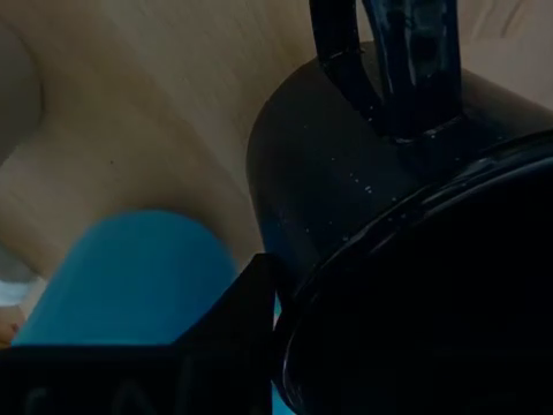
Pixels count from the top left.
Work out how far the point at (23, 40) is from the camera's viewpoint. 14.1 cm
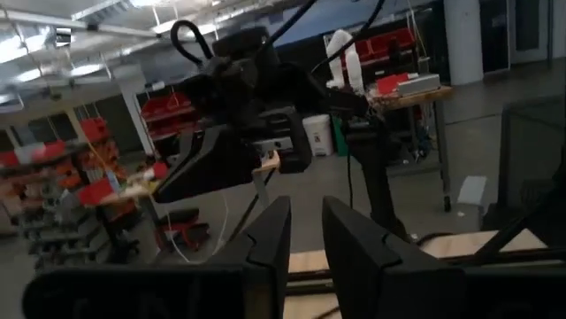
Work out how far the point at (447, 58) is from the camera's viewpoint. 524.7 cm
